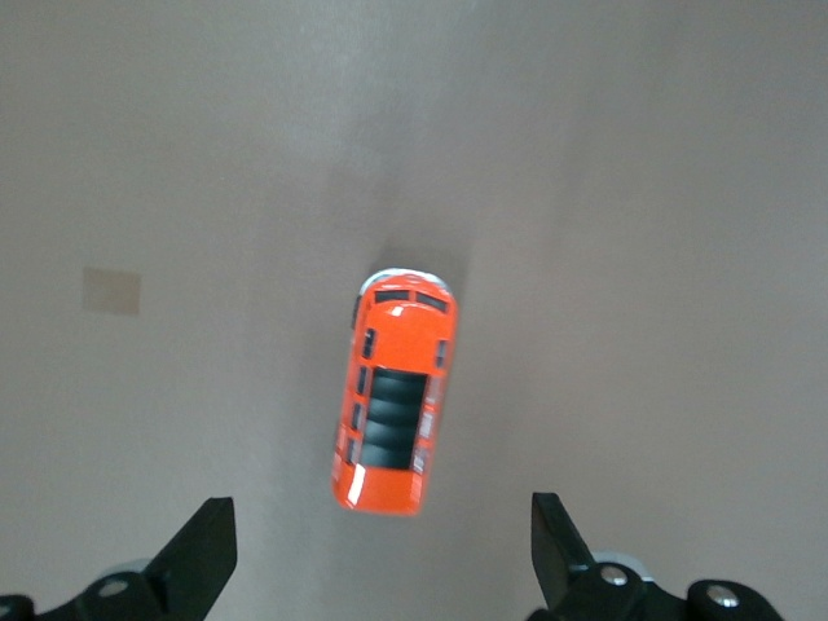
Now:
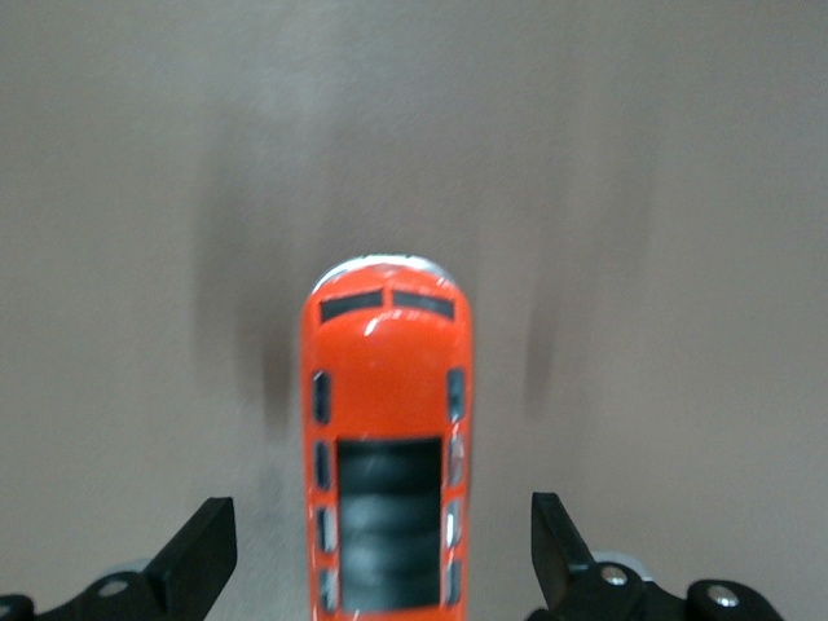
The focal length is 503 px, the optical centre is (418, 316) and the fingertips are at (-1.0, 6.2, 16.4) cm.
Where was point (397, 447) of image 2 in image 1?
[404, 376]
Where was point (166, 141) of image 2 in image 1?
[292, 179]
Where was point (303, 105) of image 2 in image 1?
[377, 171]
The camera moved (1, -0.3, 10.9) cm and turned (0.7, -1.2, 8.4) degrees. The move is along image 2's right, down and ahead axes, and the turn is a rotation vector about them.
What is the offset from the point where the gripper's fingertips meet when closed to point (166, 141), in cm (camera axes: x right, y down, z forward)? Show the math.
In image 1: (292, 179)
Lens distortion: small
Corrected for the turn = (292, 179) rotated by (-0.7, 1.2, -8.4) degrees = (285, 205)
Shift in x = 285 − 166 = 119 px
Pixels from centre = 285 − 418 = -133 px
Depth = (focal length × move right − pixels from centre × move ahead) / shift = (503 × 1 − (-133) × 10.9) / 119 = (503 − (-1449.7)) / 119 = 1952.7 / 119 = 16.4 cm
Right of the camera = (x − centre x) × depth / focal length = (166 − 418) × 16.4 / 503 = -8.2 cm
Down from the camera = (y − centre y) × depth / focal length = (141 − 316) × 16.4 / 503 = -5.7 cm
From the fingertips = (right, down, depth) − fingertips = (-8.2, -5.7, 16.4) − (-1.0, 6.2, 16.4) = (-7.2, -11.9, 0.0) cm
Would the fingertips close on that exact spot? no
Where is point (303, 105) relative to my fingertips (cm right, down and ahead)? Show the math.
In image 1: (377, 171)
Lens distortion: small
Corrected for the turn = (377, 171) rotated by (-0.7, 1.2, -8.4) degrees = (367, 185)
Shift in y = 185 − 105 = 80 px
Pixels from centre = 185 − 316 = -131 px
Depth = (focal length × move down − pixels from centre × move ahead) / shift = (503 × (-0.3) − (-131) × 10.9) / 80 = (-150.9 − (-1427.9)) / 80 = 1277 / 80 = 16.0 cm
Right of the camera = (x − centre x) × depth / focal length = (303 − 418) × 16.0 / 503 = -3.7 cm
Down from the camera = (y − centre y) × depth / focal length = (105 − 316) × 16.0 / 503 = -6.7 cm
From the fingertips = (right, down, depth) − fingertips = (-3.7, -6.7, 16.0) − (-1.0, 6.2, 16.4) = (-2.7, -12.9, -0.4) cm
Would the fingertips close on that exact spot? no
